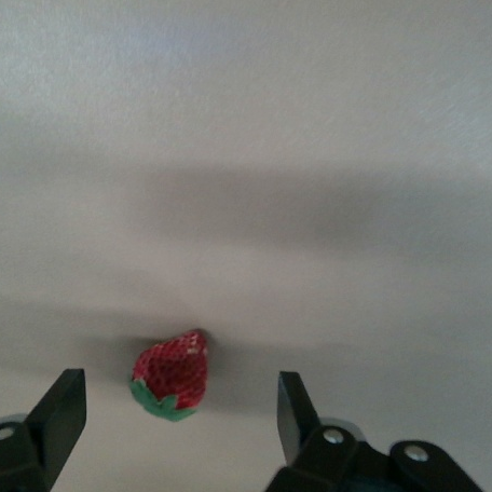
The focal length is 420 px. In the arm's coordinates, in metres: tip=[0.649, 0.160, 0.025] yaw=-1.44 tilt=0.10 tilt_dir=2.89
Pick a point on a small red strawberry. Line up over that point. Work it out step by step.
Small red strawberry: pixel (169, 372)
Going straight down, the gripper lands at: (184, 385)
Gap right in the picture: about -0.005 m
Gap up in the picture: about 0.005 m
Picture right, in the arm's axes = (cos(yaw), sin(yaw)) = (cos(-1.44), sin(-1.44)) = (0.130, -0.991)
Picture up, in the arm's axes = (-sin(yaw), cos(yaw)) = (0.991, 0.130)
Move = gap right * picture right + gap up * picture up = -0.005 * (0.130, -0.991) + 0.005 * (0.991, 0.130) = (0.004, 0.006) m
New position = tip + move = (0.649, 0.160) + (0.004, 0.006) = (0.653, 0.166) m
Distance to move = sqrt(0.004^2 + 0.006^2) = 0.007 m
Lined up before moving (within 0.02 m)? 0.007 < 0.02, so yes
